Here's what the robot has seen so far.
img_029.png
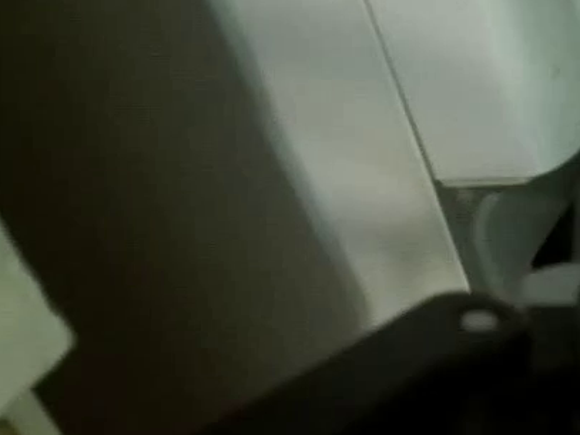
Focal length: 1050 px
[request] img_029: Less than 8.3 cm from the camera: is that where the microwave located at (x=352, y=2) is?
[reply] no
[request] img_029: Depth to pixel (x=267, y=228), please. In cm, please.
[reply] 23.6 cm
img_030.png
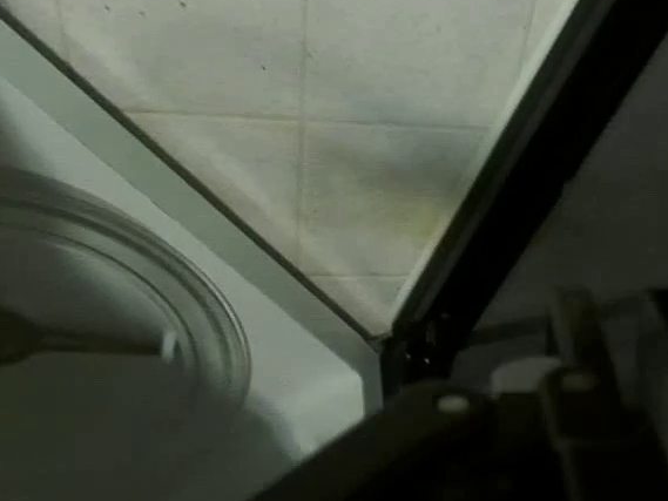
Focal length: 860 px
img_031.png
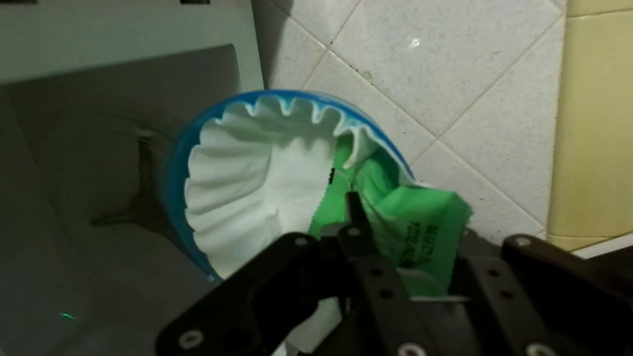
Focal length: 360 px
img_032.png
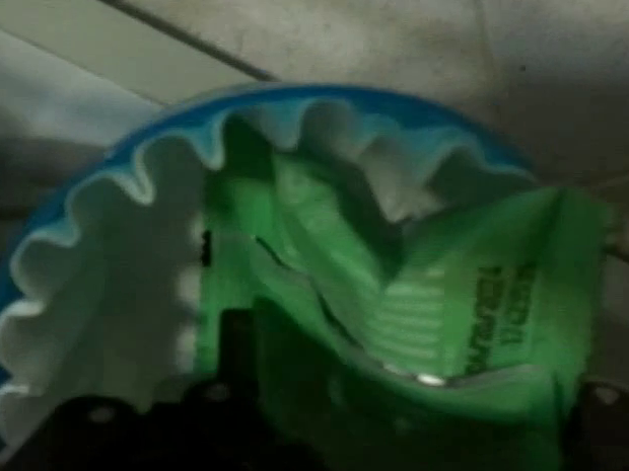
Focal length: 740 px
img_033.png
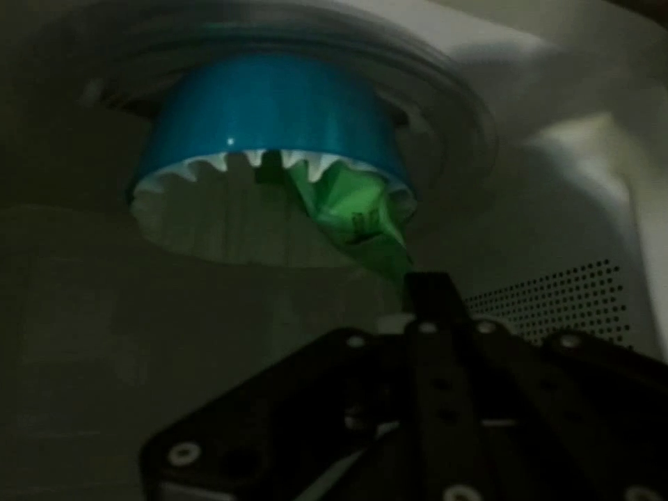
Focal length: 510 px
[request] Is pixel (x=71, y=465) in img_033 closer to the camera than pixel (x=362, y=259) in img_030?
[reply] yes
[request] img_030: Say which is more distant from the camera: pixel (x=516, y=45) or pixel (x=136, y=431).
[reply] pixel (x=136, y=431)
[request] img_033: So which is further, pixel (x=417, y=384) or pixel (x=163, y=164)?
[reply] pixel (x=163, y=164)
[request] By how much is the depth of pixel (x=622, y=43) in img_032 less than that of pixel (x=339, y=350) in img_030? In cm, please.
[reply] 27.3 cm
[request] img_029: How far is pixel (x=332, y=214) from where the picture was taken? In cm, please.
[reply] 22.0 cm
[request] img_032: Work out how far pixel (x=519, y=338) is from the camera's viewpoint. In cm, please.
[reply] 13.4 cm
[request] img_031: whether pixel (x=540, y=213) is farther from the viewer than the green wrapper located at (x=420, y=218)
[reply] yes
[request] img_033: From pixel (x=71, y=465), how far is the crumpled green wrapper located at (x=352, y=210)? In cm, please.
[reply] 26.4 cm
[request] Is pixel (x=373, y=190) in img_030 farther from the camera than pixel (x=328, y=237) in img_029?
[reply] yes
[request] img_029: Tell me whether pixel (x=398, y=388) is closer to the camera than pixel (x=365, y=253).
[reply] yes
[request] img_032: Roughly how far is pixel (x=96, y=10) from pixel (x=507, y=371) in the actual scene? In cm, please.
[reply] 11.8 cm
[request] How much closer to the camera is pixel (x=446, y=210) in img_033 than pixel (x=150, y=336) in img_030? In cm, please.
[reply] 14.8 cm
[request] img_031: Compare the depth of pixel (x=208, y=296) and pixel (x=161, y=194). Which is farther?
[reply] pixel (x=161, y=194)
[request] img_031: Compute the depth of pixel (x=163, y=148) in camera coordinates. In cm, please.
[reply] 30.8 cm
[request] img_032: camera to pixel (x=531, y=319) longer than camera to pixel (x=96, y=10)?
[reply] no
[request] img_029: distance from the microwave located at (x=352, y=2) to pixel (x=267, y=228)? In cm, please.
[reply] 6.8 cm
